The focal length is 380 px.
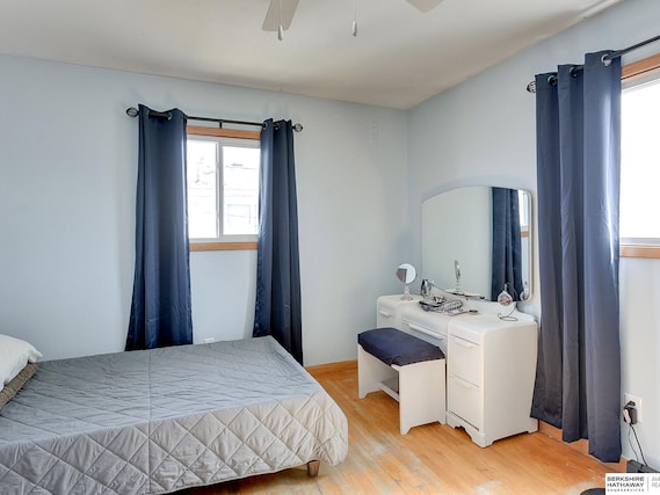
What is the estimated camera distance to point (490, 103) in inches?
111

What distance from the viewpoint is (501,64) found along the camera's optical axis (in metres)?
2.71

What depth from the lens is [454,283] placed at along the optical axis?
309 cm

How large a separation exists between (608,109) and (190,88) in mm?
2716

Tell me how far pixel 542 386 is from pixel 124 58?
3.41 m

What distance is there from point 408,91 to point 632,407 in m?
2.61

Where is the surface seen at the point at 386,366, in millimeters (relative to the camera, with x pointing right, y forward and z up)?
(449, 3065, -952)

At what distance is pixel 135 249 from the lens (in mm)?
2784

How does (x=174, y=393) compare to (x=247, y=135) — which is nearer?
(x=174, y=393)

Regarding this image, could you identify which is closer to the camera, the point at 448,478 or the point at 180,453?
the point at 180,453

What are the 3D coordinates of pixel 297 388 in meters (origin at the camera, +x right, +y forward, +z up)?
(-0.17, 2.03, -0.75)

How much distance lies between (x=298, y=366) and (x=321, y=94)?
2252 millimetres

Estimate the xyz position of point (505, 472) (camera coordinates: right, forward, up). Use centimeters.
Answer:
(92, 204, -118)

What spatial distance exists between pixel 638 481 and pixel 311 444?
1.53 m

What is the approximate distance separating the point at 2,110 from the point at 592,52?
3.59 m

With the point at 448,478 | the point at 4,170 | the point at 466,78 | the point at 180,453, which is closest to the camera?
the point at 180,453

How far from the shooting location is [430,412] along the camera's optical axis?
2.53 m

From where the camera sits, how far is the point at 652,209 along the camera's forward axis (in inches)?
78.4

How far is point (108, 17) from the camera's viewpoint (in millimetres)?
2057

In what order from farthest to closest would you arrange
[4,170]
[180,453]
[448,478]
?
[4,170] > [448,478] > [180,453]

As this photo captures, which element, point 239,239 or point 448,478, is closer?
point 448,478

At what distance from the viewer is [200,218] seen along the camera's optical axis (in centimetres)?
304

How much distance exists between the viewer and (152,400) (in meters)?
1.93
